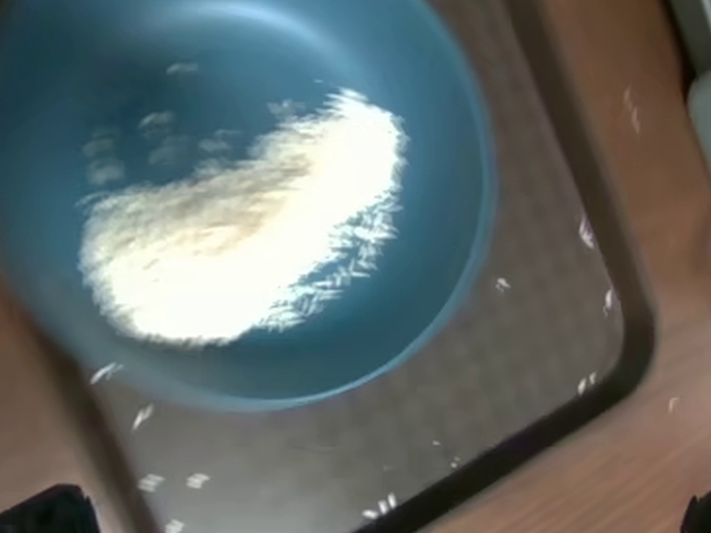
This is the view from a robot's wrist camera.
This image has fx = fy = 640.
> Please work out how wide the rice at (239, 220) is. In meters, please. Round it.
It's about 0.08m across.
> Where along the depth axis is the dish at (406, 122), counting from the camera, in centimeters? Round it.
Its depth is about 31cm.
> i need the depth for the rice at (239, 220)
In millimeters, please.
It's 289mm away.
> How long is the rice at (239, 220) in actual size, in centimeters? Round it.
Roughly 15cm at its longest.
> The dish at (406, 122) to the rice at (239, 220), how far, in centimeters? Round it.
Around 9cm, point to point.
